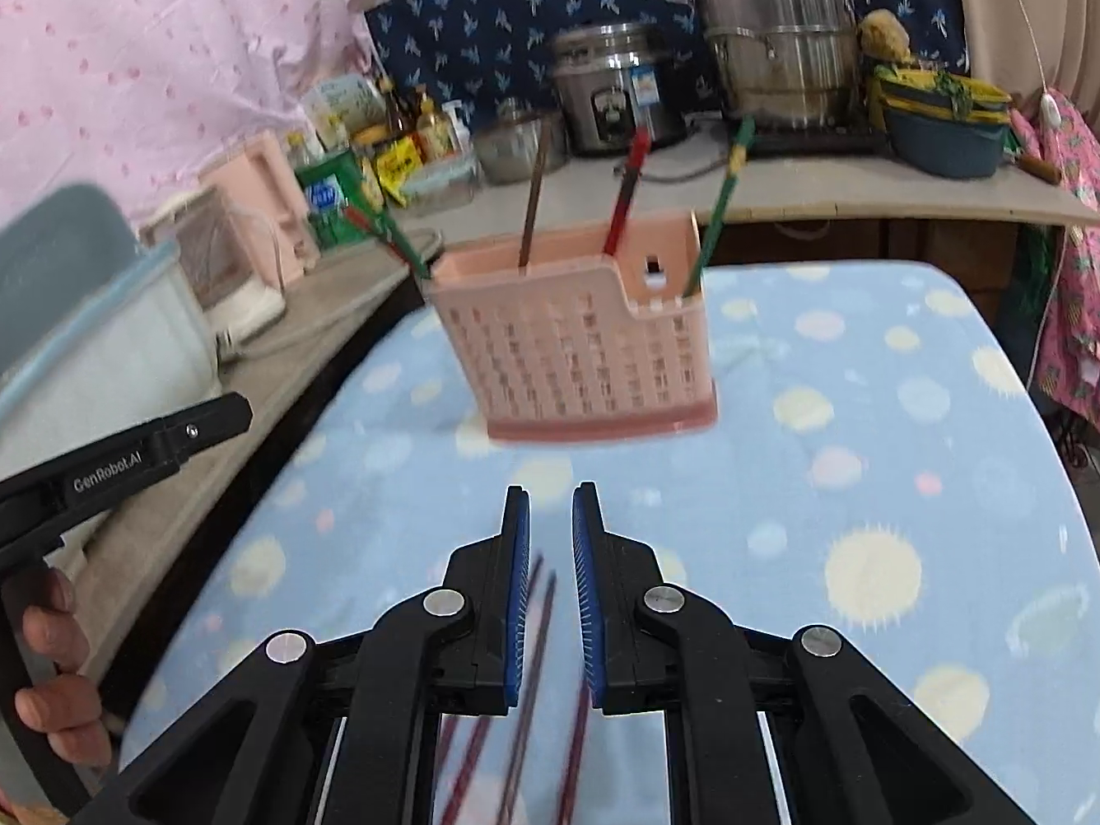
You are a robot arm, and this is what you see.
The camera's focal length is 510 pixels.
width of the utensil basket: 17.9 cm
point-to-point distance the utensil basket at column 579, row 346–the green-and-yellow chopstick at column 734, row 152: 16.8 cm
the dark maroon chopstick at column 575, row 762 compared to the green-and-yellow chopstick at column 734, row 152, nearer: the dark maroon chopstick
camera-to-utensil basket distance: 34.1 cm
